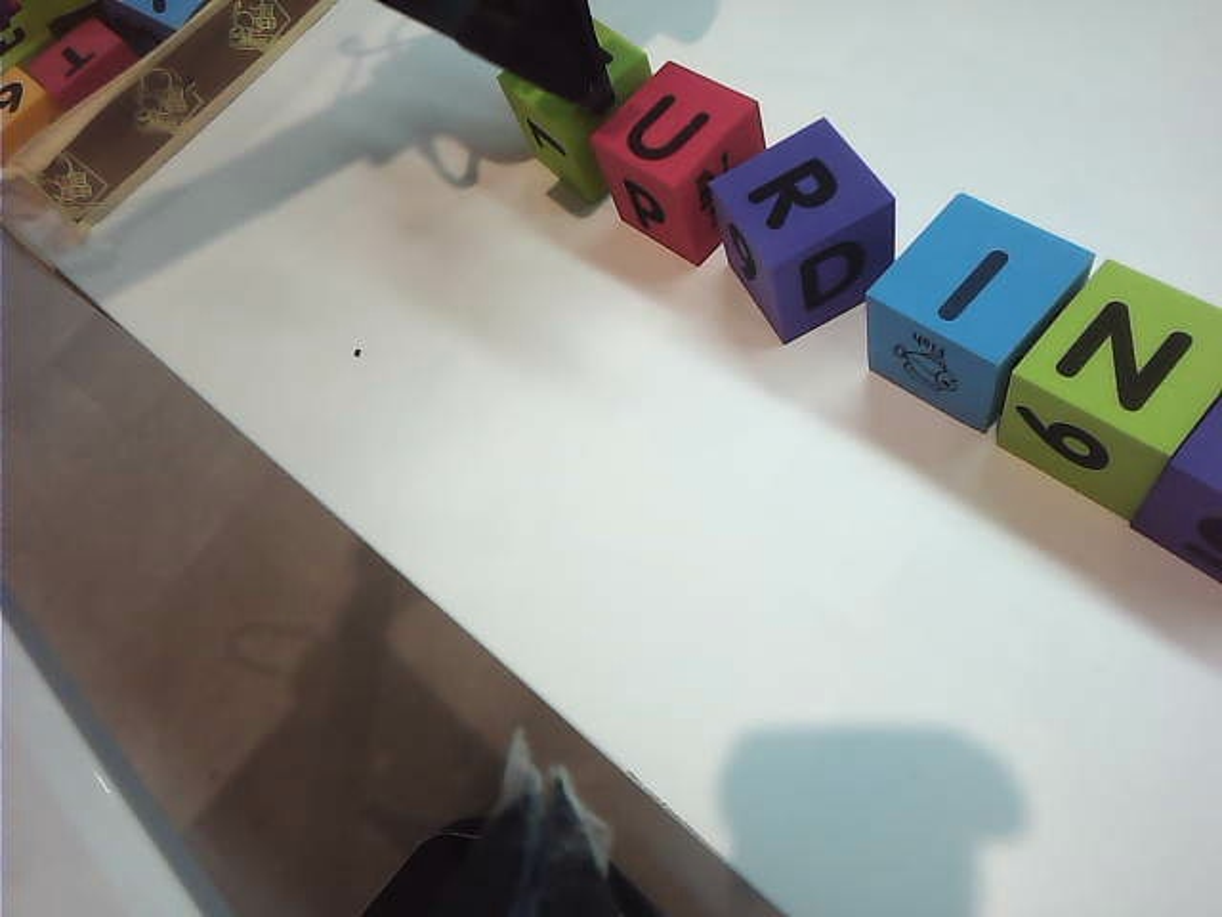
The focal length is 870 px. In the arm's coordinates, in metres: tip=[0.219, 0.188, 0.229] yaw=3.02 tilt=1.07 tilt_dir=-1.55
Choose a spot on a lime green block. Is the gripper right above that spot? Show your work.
Lime green block: pixel (1100, 405)
Going straight down, the gripper lands at: (770, 891)
Error right in the image ≈ 0.112 m
Error up in the image ≈ 0.125 m
Image right, in the arm's axes = (cos(yaw), sin(yaw)) = (cos(3.02), sin(3.02)) = (-0.993, 0.121)
Image up, in the arm's axes = (-sin(yaw), cos(yaw)) = (-0.121, -0.993)
Move = error right × image right + error up × image up = 0.112 × (-0.993, 0.121) + 0.125 × (-0.121, -0.993) = (-0.126, -0.111) m
Goal = tip + move = (0.219, 0.188) + (-0.126, -0.111) = (0.093, 0.077) m
Length of the move = √((-0.126)² + (-0.111)²) = 0.168 m
Lined up (within 0.02 m)? 0.168 ≥ 0.02, so no
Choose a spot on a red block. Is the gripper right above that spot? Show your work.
Red block: pixel (684, 128)
Going straight down, the gripper lands at: (770, 891)
Error right in the image ≈ -0.010 m
Error up in the image ≈ 0.271 m
Image right, in the arm's axes = (cos(yaw), sin(yaw)) = (cos(3.02), sin(3.02)) = (-0.993, 0.121)
Image up, in the arm's axes = (-sin(yaw), cos(yaw)) = (-0.121, -0.993)
Move = error right × image right + error up × image up = -0.010 × (-0.993, 0.121) + 0.271 × (-0.121, -0.993) = (-0.023, -0.270) m
Goal = tip + move = (0.219, 0.188) + (-0.023, -0.270) = (0.196, -0.082) m
Length of the move = √((-0.023)² + (-0.270)²) = 0.271 m
Lined up (within 0.02 m)? 0.271 ≥ 0.02, so no
